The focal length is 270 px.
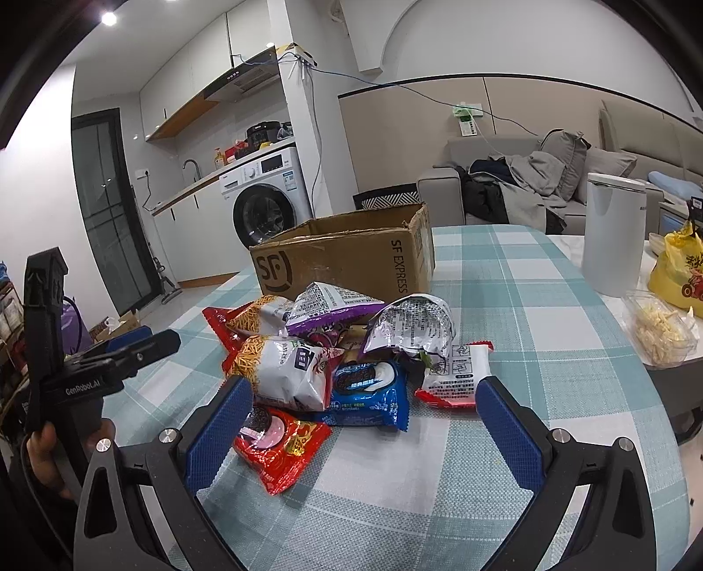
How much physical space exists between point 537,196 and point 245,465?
1.429 m

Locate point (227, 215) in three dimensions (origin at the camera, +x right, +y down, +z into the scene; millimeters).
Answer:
(-1066, -692, 1839)

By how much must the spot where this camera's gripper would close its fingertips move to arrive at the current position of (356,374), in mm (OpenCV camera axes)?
(-7, 21, 85)

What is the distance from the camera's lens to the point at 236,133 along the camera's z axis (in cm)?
198.0

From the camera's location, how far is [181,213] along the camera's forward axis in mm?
1998

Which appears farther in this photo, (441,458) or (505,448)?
(441,458)

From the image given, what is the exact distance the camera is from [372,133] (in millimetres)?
1909

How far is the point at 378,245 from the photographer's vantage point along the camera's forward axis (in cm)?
25.7

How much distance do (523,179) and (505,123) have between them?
949 millimetres

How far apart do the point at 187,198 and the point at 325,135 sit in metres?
1.366

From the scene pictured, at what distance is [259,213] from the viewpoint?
1.722 meters

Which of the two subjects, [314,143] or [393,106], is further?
[393,106]

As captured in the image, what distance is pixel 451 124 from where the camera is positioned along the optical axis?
5.572 ft

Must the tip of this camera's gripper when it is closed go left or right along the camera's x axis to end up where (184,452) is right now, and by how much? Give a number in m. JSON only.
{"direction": "left", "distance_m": 0.053}

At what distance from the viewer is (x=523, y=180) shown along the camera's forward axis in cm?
111.6

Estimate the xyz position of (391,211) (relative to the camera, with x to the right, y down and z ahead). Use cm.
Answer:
(4.2, -14.2, 39.7)

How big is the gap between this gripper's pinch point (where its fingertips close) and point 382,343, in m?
0.083

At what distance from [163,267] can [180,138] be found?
1.514m

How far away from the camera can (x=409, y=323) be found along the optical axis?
0.730 feet

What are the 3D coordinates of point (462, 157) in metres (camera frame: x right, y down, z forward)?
(0.736, -1.096, 1.703)

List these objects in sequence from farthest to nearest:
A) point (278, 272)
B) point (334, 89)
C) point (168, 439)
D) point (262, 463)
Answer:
point (334, 89) → point (278, 272) → point (262, 463) → point (168, 439)

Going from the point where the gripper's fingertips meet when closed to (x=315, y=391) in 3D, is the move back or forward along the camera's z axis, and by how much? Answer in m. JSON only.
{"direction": "forward", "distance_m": 0.055}

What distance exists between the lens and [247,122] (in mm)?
1906

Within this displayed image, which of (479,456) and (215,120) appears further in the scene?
(215,120)

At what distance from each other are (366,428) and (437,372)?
7.0 centimetres

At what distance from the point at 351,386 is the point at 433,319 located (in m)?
0.085

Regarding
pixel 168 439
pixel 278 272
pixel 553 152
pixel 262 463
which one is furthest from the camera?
pixel 553 152
